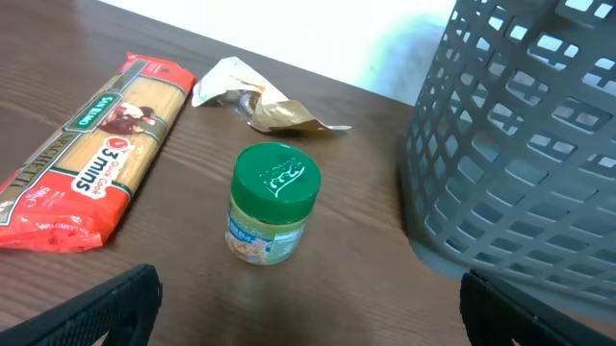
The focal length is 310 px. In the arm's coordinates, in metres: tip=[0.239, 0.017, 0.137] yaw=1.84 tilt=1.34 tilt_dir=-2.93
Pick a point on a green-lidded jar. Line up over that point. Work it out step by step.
Green-lidded jar: at (273, 205)
Going straight down, the gripper lands: below the image
Gap right in the image ≈ -0.006 m
Gap up in the image ≈ 0.097 m
Image right, in the arm's axes = (cos(yaw), sin(yaw)) = (cos(1.84), sin(1.84)) = (-0.266, 0.964)
Image up, in the arm's axes = (-sin(yaw), cos(yaw)) = (-0.964, -0.266)
Move = gap right × image right + gap up × image up = -0.006 × (-0.266, 0.964) + 0.097 × (-0.964, -0.266) = (-0.092, -0.032) m
Target = tip + move = (0.239, 0.017) + (-0.092, -0.032) = (0.147, -0.015) m
Length of the move = √((-0.092)² + (-0.032)²) = 0.097 m
Already lined up (within 0.02 m)? 0.097 ≥ 0.02, so no
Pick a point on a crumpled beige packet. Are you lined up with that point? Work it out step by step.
Crumpled beige packet: at (254, 95)
Going straight down, the gripper lands: below the image
Gap right in the image ≈ -0.047 m
Gap up in the image ≈ 0.323 m
Image right, in the arm's axes = (cos(yaw), sin(yaw)) = (cos(1.84), sin(1.84)) = (-0.266, 0.964)
Image up, in the arm's axes = (-sin(yaw), cos(yaw)) = (-0.964, -0.266)
Move = gap right × image right + gap up × image up = -0.047 × (-0.266, 0.964) + 0.323 × (-0.964, -0.266) = (-0.299, -0.131) m
Target = tip + move = (0.239, 0.017) + (-0.299, -0.131) = (-0.060, -0.114) m
Length of the move = √((-0.299)² + (-0.131)²) = 0.326 m
Lined up (within 0.02 m)? 0.326 ≥ 0.02, so no
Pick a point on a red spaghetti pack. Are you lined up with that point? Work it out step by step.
Red spaghetti pack: at (92, 159)
Going straight down, the gripper lands: below the image
Gap right in the image ≈ -0.160 m
Gap up in the image ≈ 0.157 m
Image right, in the arm's axes = (cos(yaw), sin(yaw)) = (cos(1.84), sin(1.84)) = (-0.266, 0.964)
Image up, in the arm's axes = (-sin(yaw), cos(yaw)) = (-0.964, -0.266)
Move = gap right × image right + gap up × image up = -0.160 × (-0.266, 0.964) + 0.157 × (-0.964, -0.266) = (-0.109, -0.196) m
Target = tip + move = (0.239, 0.017) + (-0.109, -0.196) = (0.130, -0.179) m
Length of the move = √((-0.109)² + (-0.196)²) = 0.224 m
Lined up (within 0.02 m)? 0.224 ≥ 0.02, so no
